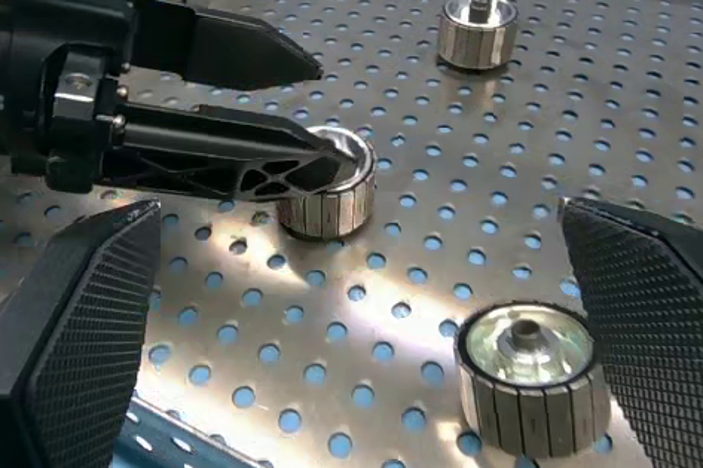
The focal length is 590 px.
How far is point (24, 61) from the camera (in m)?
0.153
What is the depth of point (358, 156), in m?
0.213
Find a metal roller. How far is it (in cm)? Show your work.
Pixel: (535, 400)
Opposite edges: (524, 303), (542, 458)
Size in pixels = √((542 − 524)² + (458 − 303)²) = 156 px
True size ≈ 3.8 cm
Depth = focal length × true size ÷ size in pixels = 590 × 3.8 ÷ 156 = 14.4 cm
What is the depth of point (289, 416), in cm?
16.6
